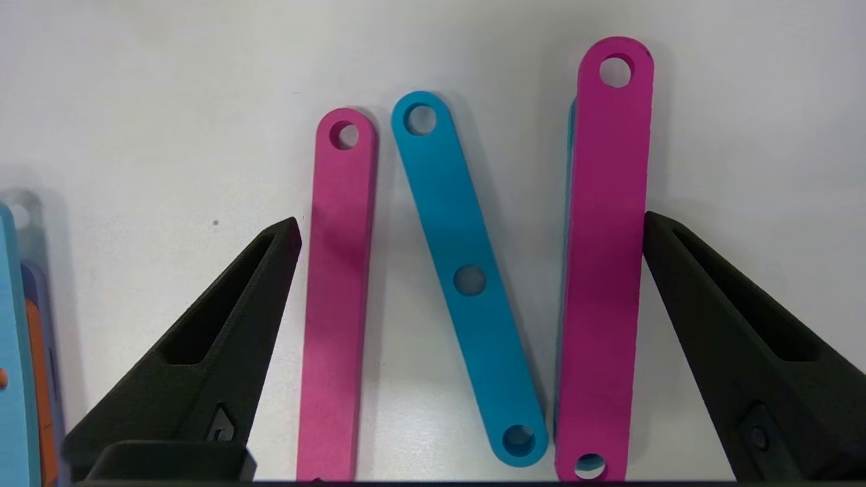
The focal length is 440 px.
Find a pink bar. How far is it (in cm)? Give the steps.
Location: (344, 173)
Endpoints: (307, 293), (366, 297)
Apparent size = √((366 - 307)² + (297 - 293)²) = 59 px
True size ≈ 1.8 cm
Depth = focal length × true size / apparent size = 440 × 1.8 / 59 = 13.4 cm
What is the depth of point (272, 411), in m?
0.146
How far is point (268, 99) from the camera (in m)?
0.143
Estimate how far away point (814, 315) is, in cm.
12.8
